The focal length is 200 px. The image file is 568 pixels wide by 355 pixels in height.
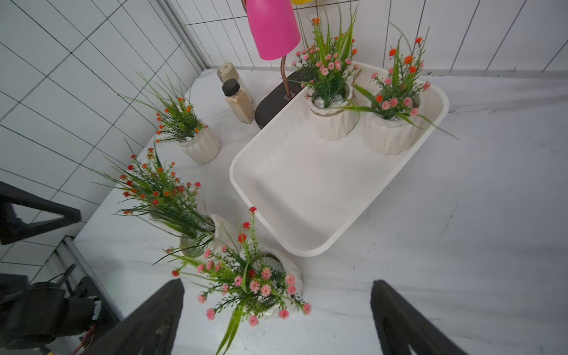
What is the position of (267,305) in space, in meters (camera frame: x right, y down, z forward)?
(-0.010, 0.129, 0.215)

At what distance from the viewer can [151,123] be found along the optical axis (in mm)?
749

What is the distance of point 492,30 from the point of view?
14.01 inches

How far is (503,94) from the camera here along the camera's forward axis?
1.171 ft

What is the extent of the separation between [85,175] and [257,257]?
0.702 metres

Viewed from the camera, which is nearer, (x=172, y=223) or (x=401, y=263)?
(x=401, y=263)

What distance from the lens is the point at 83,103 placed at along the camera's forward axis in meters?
0.584

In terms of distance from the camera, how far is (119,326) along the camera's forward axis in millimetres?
64

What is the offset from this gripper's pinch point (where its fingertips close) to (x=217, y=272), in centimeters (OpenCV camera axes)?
(-6.5, 4.8, 12.5)

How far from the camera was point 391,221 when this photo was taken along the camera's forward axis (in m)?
0.327

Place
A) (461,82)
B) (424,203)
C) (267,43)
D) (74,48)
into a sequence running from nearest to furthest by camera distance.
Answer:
(424,203), (267,43), (461,82), (74,48)

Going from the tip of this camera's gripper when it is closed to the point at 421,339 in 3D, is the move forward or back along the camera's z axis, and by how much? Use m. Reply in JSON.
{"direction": "back", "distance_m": 0.029}

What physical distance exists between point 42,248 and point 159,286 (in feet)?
1.531

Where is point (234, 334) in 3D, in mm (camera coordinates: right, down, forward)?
(-42, 147, 199)

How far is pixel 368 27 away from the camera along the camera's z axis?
1.459 ft

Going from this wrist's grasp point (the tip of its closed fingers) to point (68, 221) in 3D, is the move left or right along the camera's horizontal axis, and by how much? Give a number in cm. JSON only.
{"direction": "left", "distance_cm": 25.5}

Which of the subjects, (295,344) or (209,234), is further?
(209,234)

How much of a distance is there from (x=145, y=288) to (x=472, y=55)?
31.83 inches

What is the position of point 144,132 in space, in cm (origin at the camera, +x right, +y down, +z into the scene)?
(-48.7, -15.4, 73.7)

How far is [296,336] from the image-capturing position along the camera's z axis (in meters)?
0.298

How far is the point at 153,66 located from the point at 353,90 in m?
0.708

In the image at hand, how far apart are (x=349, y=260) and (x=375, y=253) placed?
1.63 inches

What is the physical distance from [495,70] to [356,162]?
32.8cm

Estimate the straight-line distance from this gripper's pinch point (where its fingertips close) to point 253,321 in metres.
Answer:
0.131

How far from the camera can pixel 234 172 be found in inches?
15.82

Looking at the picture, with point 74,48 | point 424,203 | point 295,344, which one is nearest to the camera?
point 295,344

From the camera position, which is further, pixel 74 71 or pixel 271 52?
pixel 74 71
